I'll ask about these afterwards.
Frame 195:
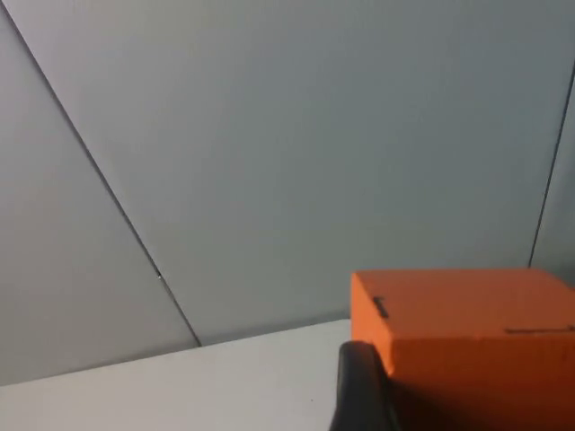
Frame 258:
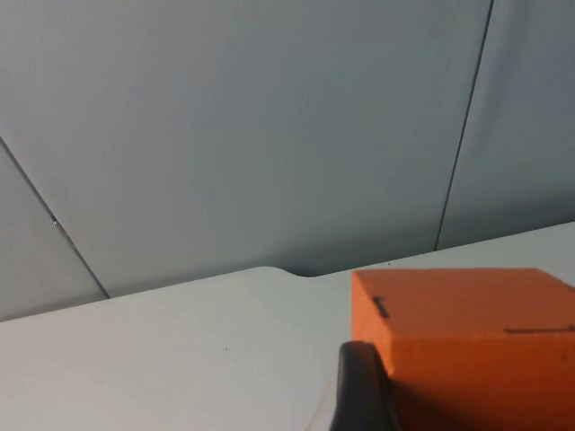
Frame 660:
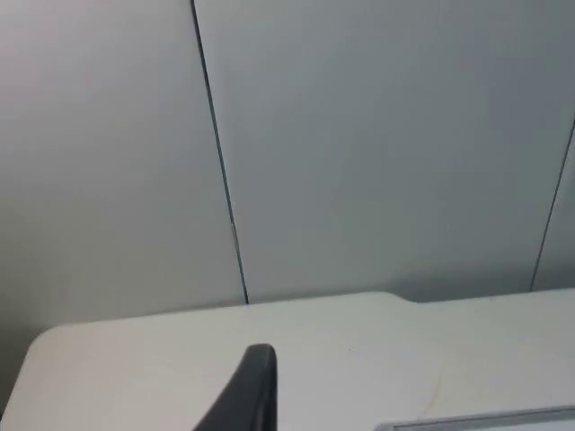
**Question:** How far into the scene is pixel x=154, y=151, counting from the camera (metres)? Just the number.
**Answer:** 0.624

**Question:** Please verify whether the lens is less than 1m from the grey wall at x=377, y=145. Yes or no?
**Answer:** yes

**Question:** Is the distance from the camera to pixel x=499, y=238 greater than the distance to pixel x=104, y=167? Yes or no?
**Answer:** yes

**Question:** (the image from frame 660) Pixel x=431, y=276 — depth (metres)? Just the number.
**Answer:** 0.777

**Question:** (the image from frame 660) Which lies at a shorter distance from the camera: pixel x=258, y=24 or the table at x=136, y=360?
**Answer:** pixel x=258, y=24

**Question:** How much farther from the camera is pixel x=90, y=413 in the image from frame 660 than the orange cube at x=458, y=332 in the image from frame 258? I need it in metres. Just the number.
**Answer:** 0.546

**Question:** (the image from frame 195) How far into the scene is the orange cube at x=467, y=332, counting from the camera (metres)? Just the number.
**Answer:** 0.107

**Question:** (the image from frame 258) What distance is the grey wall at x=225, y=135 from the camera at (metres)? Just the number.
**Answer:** 0.493

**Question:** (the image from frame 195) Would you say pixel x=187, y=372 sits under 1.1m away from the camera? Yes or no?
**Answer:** yes

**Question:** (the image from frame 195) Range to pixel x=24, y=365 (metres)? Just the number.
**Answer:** 0.682

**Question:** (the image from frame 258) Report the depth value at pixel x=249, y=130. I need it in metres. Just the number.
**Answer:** 0.495

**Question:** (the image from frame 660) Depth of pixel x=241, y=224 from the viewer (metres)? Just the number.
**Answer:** 0.700

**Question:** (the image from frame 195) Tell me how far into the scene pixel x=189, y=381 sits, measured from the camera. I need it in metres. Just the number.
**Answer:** 0.661

